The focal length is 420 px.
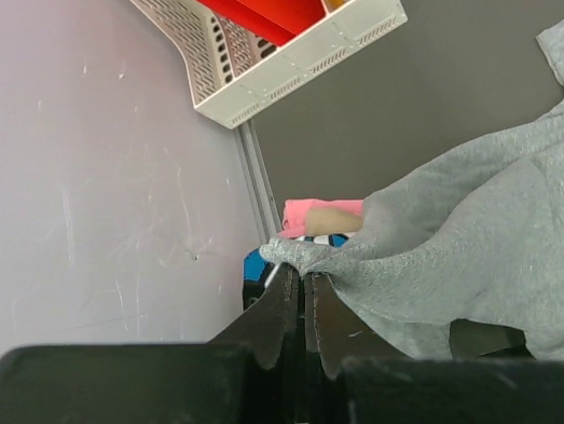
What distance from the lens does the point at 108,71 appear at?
1.853 ft

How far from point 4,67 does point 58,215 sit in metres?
0.162

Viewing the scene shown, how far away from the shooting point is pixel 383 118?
1.879 feet

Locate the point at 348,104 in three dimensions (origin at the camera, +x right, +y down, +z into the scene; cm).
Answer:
(9.7, -15.5, 60.7)

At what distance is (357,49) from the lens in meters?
0.609

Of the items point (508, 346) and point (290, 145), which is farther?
point (290, 145)

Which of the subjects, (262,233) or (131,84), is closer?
(131,84)

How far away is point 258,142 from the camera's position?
0.686 meters

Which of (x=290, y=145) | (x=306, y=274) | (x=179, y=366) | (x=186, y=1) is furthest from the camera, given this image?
(x=186, y=1)

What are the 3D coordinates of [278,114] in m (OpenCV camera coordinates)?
(-0.005, -0.154, 0.674)

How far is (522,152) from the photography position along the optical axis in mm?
468

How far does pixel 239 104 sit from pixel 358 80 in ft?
0.615

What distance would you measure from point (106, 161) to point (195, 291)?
0.192 m

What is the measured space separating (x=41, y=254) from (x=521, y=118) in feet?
1.726

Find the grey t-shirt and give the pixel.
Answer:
(510, 207)

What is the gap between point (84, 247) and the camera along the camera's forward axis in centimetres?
43.1

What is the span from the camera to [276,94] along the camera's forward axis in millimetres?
664

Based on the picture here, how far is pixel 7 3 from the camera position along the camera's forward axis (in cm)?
47.1
